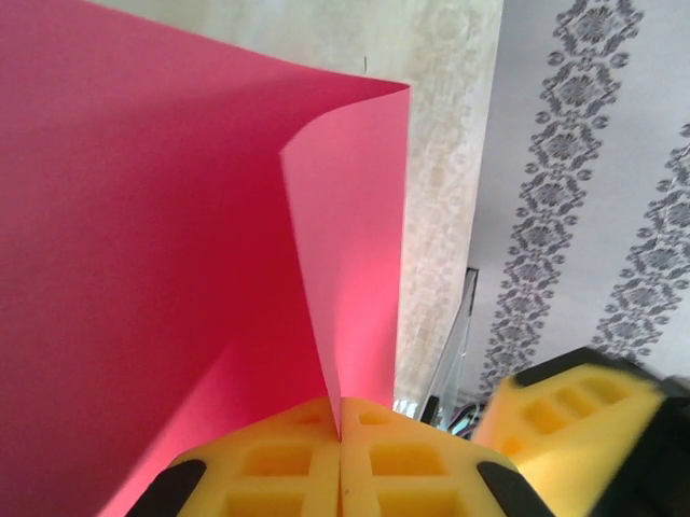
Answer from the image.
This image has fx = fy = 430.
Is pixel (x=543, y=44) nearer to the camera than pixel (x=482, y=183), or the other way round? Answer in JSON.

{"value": "pixel (x=543, y=44)"}

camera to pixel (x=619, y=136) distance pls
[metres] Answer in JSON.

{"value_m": 0.444}

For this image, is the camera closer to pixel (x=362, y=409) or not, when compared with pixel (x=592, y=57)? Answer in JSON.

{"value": true}

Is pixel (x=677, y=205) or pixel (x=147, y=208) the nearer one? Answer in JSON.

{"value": "pixel (x=147, y=208)"}

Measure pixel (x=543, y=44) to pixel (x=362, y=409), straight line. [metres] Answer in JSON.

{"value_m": 0.471}

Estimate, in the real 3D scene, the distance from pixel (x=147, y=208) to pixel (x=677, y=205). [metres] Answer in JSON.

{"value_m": 0.558}

